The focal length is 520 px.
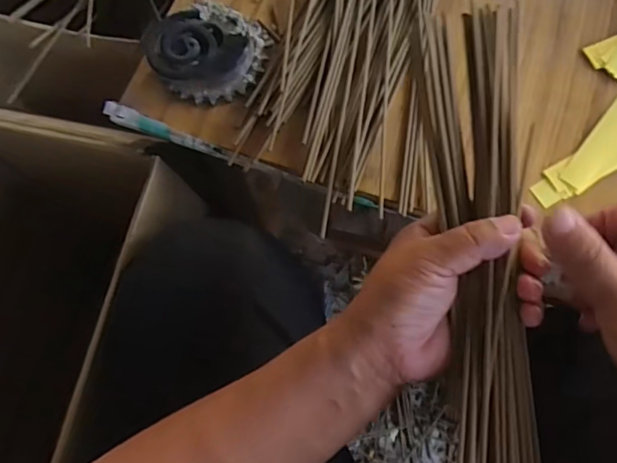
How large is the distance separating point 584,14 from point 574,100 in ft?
0.283

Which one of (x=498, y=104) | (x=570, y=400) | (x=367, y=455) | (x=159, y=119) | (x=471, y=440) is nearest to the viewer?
(x=471, y=440)

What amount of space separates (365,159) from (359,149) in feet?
0.033

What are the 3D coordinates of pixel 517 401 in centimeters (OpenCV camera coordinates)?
(10.9, 8.8, 25.8)

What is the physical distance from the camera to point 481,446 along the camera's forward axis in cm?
25.2

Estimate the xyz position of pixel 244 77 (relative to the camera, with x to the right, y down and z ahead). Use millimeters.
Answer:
(-50, -124, 428)

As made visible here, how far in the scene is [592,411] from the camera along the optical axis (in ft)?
1.075

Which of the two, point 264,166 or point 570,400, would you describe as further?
point 264,166

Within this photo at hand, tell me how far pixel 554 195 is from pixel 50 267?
0.698m

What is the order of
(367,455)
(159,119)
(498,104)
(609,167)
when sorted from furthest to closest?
(367,455) > (159,119) > (609,167) > (498,104)

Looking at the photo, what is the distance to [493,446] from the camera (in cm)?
25.2

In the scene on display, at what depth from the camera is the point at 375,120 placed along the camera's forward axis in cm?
40.6

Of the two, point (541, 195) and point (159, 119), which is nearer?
point (541, 195)

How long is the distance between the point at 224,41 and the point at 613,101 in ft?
1.032

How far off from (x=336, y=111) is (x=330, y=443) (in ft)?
0.812

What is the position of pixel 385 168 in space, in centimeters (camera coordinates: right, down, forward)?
(6.0, -4.8, 39.4)

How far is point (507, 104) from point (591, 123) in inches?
6.31

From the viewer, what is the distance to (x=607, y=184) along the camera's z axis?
378mm

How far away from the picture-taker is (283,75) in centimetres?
41.8

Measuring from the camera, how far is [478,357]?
10.33 inches

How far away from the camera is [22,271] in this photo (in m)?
0.740

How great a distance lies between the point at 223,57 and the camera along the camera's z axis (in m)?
0.417

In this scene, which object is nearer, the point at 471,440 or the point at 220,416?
the point at 471,440
